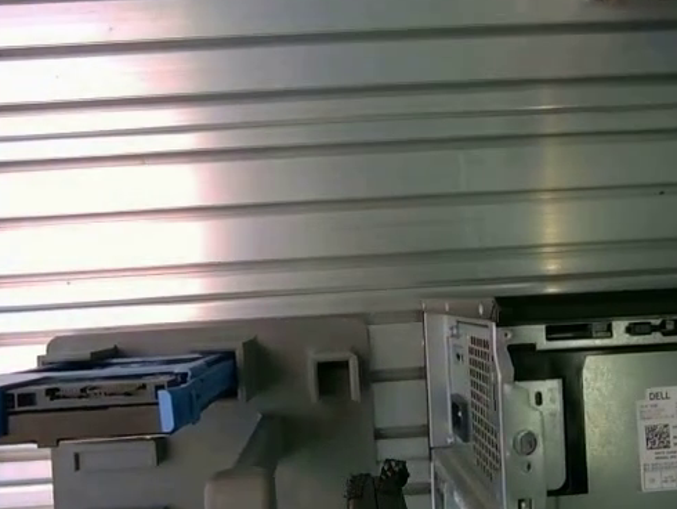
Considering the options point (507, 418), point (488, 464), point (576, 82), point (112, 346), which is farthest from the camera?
point (576, 82)

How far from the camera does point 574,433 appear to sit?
207 millimetres

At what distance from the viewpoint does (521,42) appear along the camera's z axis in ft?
1.293

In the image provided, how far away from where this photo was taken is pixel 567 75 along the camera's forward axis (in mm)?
393

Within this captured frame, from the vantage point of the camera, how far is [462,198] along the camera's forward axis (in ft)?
1.265

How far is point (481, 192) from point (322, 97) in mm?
130

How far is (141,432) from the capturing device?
21.7cm

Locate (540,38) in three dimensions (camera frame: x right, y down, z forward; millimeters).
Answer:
(144, -154, 395)

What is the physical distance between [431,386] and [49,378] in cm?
23.0

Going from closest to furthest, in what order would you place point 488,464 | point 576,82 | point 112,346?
point 488,464
point 112,346
point 576,82

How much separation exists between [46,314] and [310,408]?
193mm

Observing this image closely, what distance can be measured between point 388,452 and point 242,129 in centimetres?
24.6

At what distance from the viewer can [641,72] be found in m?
0.395

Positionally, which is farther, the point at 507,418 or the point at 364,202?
the point at 364,202

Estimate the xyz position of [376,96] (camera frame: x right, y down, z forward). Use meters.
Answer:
(0.027, -0.111, 0.390)

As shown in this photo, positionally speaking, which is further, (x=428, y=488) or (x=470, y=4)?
(x=470, y=4)

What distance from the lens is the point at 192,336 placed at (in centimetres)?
36.8

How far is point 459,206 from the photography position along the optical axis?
15.15 inches

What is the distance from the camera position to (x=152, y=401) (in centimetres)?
21.8

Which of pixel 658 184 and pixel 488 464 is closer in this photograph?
pixel 488 464

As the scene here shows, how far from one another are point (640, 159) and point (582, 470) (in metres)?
0.267

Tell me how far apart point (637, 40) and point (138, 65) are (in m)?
0.355

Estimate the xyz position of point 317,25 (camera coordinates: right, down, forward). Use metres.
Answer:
(-0.015, -0.160, 0.392)
